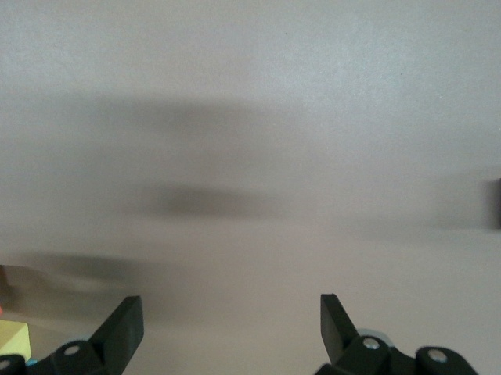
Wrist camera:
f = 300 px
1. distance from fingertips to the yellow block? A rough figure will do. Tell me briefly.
39 centimeters away.
